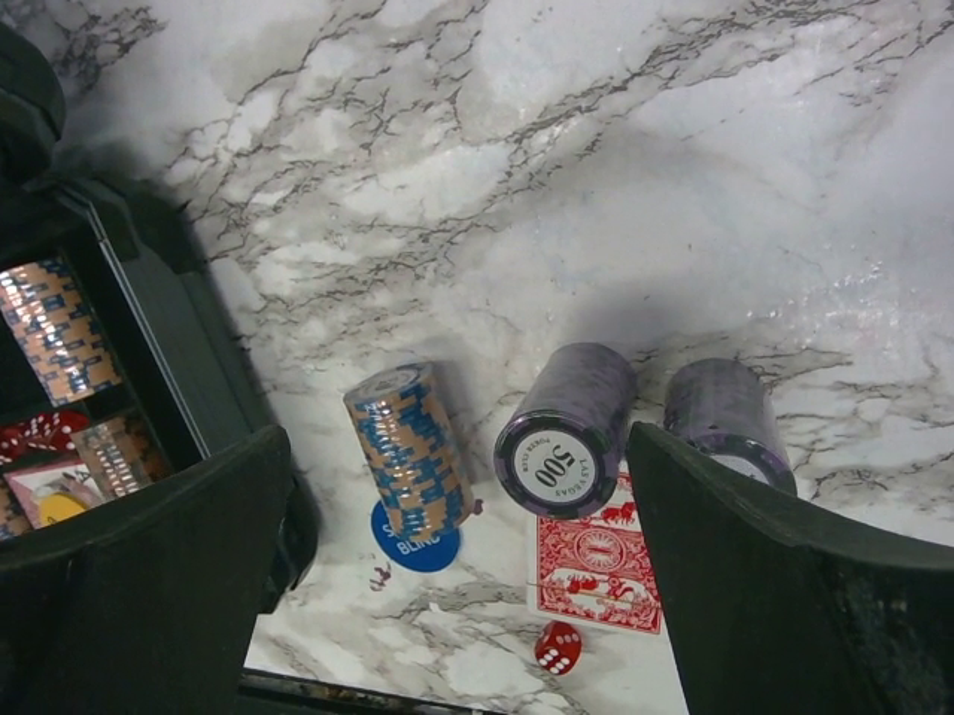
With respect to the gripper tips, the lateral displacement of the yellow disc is 23.5cm to the left.
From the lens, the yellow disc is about 32.8cm away.
